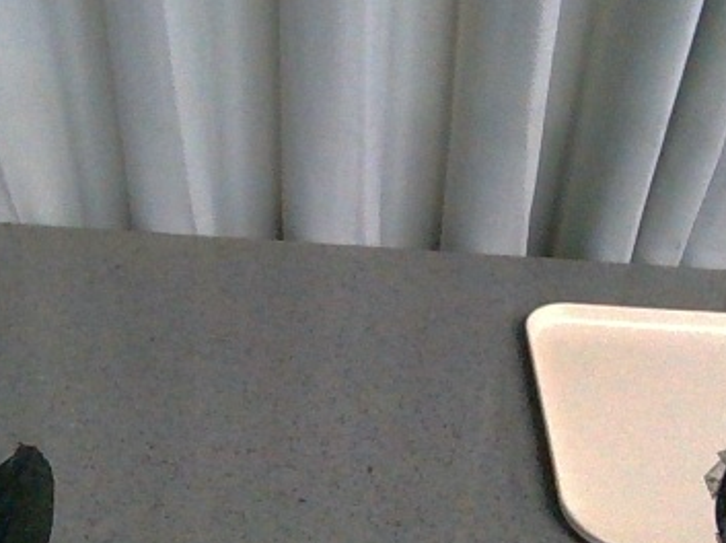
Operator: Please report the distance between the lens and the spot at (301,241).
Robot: ~72.6 cm
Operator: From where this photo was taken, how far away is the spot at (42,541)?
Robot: ~9.4 cm
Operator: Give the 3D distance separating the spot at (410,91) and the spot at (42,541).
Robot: ~58.8 cm
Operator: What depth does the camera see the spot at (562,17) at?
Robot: ~61.1 cm
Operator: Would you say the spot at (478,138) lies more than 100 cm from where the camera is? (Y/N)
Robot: N
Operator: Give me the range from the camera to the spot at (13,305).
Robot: ~60.0 cm
